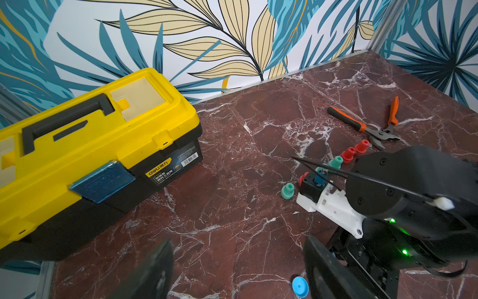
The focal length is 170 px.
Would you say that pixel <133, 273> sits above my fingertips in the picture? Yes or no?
No.
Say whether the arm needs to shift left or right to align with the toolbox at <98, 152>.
Relative to the gripper, the toolbox at <98, 152> is on the left.
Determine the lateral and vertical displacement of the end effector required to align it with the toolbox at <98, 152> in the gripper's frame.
The sideways and vertical offset from the gripper's axis to the toolbox at <98, 152> is 202 mm left and 25 mm down.
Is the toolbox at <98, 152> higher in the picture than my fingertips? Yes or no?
Yes.
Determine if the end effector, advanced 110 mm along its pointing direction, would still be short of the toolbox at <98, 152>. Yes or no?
Yes
